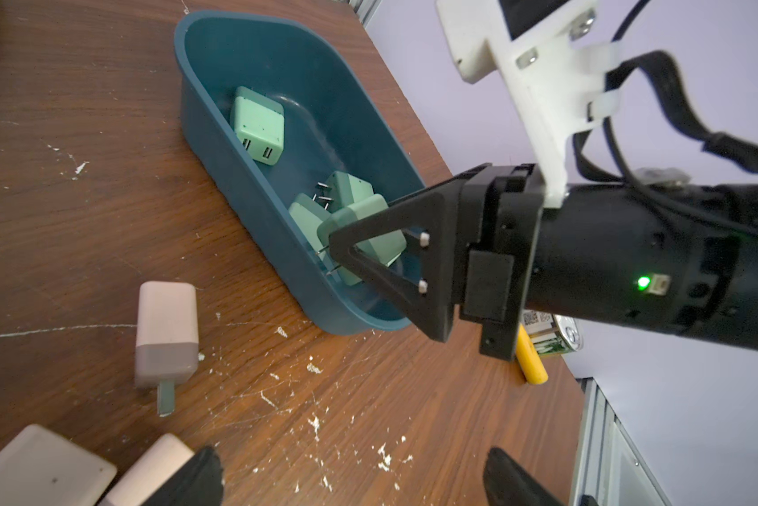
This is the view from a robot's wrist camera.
[request] Would the gripper still be short of the dark teal bin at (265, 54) after advancing 140 millimetres in the direction it points?
[reply] yes
[request] My hand camera: how far up or down to the dark teal bin from my aim? Give it in mm. Answer in a sentence.
[reply] The gripper's vertical error to the dark teal bin, expressed in its own frame, is 135 millimetres up.
[request] I need to line up with the dark teal bin. How far sideways? Give it in mm. Answer in a sentence.
[reply] To be in line with the dark teal bin, the fingertips should slide 70 millimetres to the left.
